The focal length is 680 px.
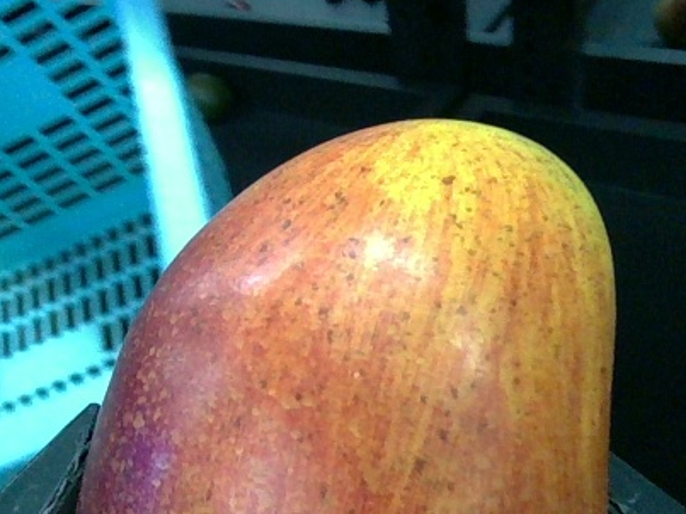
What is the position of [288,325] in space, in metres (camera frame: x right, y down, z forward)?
(-0.005, 0.007, 0.066)

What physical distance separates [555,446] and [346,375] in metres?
0.022

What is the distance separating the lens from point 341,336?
65 millimetres

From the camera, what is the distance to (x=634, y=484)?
82 millimetres

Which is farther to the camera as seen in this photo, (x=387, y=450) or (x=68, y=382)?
(x=68, y=382)

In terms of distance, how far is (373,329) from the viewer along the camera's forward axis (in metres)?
0.065

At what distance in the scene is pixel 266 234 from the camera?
0.240ft

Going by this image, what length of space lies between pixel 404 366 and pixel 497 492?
1.4cm

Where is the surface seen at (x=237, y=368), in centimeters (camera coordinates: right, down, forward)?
(-1.0, 1.1, 6.5)

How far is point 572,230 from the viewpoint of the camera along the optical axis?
78 millimetres

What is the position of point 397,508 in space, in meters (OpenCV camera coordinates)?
(0.005, 0.022, 0.060)

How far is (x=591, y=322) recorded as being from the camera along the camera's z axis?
75 millimetres

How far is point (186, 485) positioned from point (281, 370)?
0.047 feet

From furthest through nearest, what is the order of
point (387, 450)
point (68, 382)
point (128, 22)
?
point (68, 382)
point (128, 22)
point (387, 450)

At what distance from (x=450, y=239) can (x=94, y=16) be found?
1.184 feet

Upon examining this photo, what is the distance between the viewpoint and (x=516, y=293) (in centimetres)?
6.9

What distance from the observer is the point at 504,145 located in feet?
0.276

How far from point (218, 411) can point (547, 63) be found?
71.9 cm

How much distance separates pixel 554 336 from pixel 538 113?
2.306 feet

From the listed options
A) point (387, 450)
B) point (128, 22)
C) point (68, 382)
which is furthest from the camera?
point (68, 382)

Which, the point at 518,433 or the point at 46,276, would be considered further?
the point at 46,276

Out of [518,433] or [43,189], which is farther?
[43,189]

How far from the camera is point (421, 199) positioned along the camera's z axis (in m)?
0.073
